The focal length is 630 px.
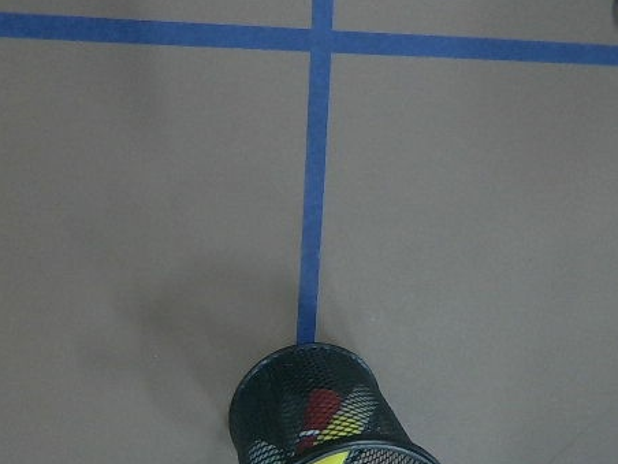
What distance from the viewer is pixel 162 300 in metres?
0.31

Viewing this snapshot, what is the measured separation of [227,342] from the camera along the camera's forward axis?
1.053ft

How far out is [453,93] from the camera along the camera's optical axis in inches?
12.34

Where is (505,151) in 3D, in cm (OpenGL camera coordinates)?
(10.0, 4.1, -32.6)

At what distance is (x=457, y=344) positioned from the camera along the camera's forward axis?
0.35 metres

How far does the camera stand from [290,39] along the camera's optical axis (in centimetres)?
29.1

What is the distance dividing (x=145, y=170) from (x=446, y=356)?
0.19m

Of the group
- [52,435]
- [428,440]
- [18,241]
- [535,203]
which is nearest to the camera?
[18,241]

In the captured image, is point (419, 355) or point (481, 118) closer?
point (481, 118)

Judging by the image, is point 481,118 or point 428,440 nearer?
point 481,118

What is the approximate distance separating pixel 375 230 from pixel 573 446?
0.19 meters

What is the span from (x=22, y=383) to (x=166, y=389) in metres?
0.07

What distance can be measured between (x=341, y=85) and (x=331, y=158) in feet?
0.11

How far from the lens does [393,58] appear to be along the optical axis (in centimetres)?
30.3

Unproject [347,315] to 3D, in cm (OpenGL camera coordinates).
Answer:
(2.0, -4.4, -33.1)

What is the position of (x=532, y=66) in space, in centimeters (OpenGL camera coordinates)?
(11.1, 8.3, -31.8)

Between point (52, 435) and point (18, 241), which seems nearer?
point (18, 241)

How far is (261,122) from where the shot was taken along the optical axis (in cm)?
29.8

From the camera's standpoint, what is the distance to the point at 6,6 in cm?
26.4

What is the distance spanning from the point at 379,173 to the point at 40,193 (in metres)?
0.16

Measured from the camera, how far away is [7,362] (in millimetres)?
301

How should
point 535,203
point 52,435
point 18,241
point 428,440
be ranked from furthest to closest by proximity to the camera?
point 428,440
point 535,203
point 52,435
point 18,241

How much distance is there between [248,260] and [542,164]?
161mm
